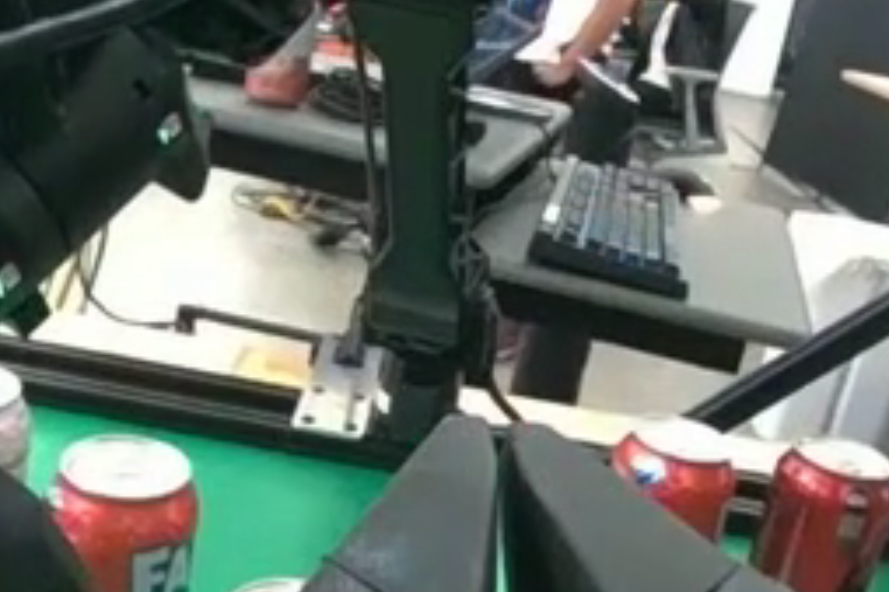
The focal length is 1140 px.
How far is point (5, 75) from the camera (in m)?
0.26
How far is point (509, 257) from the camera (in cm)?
109.0
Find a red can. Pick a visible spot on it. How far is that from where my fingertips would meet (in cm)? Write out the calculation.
Where the fingertips would meet: pixel (500, 468), depth ≈ 11.0 cm
Red can: pixel (831, 506), depth ≈ 60.1 cm
Ahead = object depth - fingertip depth = 60.1 - 11.0 = 49.1 cm
Right of the fingertips ≈ 22.1 cm
Down from the fingertips ≈ 10.6 cm
Straight-line distance = √(ahead² + right² + down²) = √(49.1² + 22.1² + 10.6²) = 54.9 cm
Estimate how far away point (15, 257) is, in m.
0.27
